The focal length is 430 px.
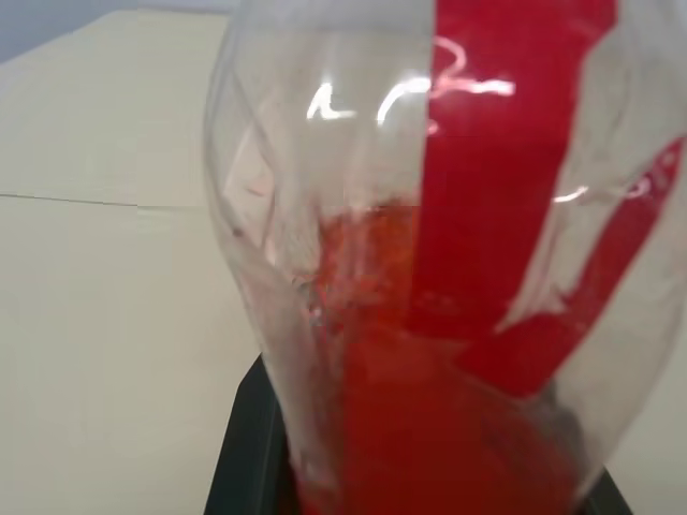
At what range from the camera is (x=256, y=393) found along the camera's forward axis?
69 mm

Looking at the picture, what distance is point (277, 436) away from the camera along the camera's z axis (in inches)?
2.44

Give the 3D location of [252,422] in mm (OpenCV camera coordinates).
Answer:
(-14, 25, 64)

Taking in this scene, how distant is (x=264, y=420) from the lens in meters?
0.064

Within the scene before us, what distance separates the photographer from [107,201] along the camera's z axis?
0.701 feet

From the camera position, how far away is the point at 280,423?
0.063 m

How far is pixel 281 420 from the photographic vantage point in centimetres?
6.4

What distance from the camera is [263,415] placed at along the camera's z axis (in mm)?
64

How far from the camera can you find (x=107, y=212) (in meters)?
0.206

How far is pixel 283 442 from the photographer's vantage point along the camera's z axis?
0.061 metres
